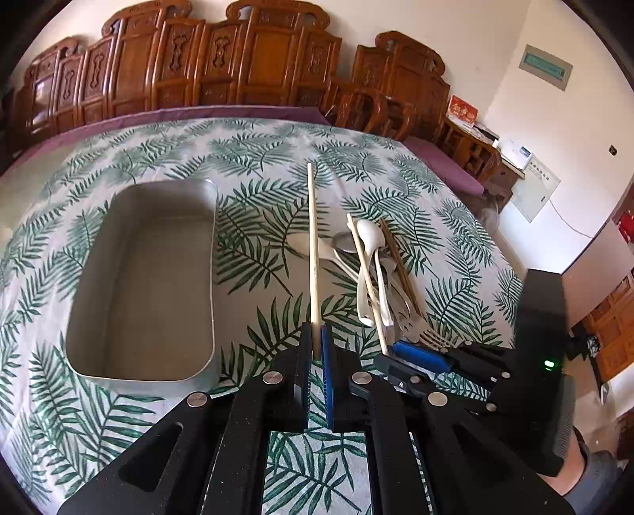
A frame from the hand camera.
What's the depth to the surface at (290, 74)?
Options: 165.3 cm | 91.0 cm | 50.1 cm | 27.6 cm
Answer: 91.0 cm
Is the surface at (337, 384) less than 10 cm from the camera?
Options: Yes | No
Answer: Yes
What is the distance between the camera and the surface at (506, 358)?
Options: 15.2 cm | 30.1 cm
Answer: 15.2 cm
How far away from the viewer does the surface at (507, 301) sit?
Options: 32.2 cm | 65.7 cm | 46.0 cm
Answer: 32.2 cm
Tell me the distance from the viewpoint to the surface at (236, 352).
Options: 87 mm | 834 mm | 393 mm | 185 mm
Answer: 185 mm
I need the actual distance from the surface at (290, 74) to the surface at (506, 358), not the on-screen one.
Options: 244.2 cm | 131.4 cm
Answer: 131.4 cm
